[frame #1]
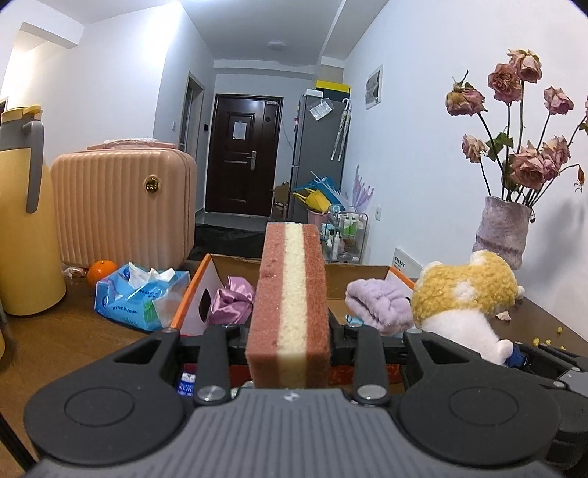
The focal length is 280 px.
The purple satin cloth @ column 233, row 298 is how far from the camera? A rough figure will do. 328mm.
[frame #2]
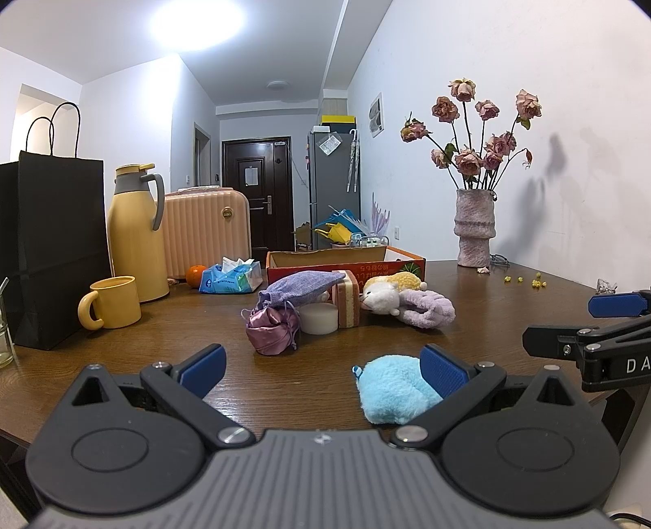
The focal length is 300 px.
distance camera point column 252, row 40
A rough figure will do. 2427mm.
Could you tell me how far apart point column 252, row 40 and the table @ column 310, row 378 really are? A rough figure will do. 3366mm.
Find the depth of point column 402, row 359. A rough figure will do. 284mm.
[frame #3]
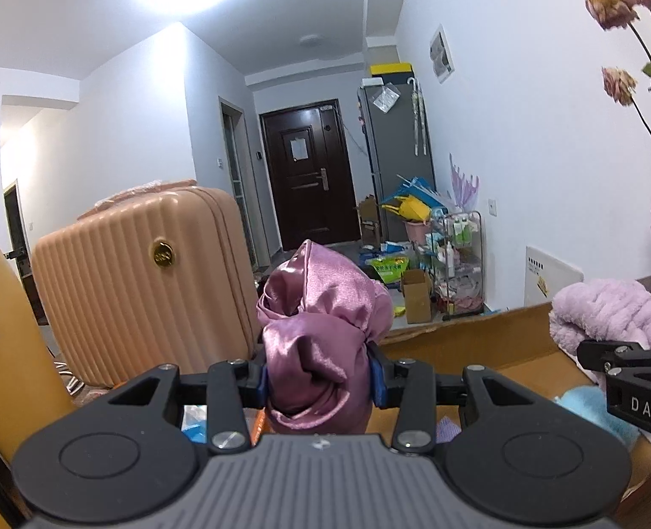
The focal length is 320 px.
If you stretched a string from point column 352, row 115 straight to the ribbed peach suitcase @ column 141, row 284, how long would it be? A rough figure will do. 4532mm.
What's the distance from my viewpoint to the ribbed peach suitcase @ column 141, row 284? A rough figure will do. 297mm.
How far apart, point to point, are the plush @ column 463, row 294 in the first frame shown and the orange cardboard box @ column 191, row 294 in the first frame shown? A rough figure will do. 283mm.
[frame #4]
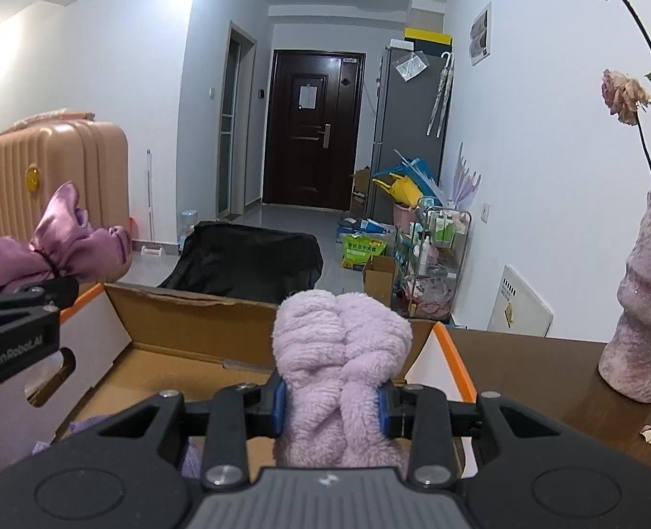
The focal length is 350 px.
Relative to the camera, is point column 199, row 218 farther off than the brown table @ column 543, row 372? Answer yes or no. Yes.
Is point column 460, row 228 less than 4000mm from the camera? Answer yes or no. Yes.
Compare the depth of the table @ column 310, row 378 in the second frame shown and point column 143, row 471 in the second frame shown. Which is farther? The table @ column 310, row 378 in the second frame shown.
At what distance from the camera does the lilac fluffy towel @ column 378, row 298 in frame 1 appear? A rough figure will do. 337mm.
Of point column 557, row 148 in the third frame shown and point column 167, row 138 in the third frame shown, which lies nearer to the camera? Point column 557, row 148 in the third frame shown.
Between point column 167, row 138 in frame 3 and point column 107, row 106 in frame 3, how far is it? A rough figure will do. 898mm.
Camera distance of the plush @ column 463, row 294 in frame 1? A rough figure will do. 175mm.
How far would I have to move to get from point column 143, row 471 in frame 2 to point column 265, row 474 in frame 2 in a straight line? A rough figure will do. 24mm.
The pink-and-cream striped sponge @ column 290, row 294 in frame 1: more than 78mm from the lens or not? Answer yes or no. Yes.
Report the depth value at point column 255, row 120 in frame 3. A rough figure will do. 4185mm.
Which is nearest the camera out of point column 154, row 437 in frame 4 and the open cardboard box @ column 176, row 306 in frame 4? Point column 154, row 437 in frame 4.
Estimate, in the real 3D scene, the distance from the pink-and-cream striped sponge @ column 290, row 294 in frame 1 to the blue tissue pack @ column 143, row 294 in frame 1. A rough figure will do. 301mm.
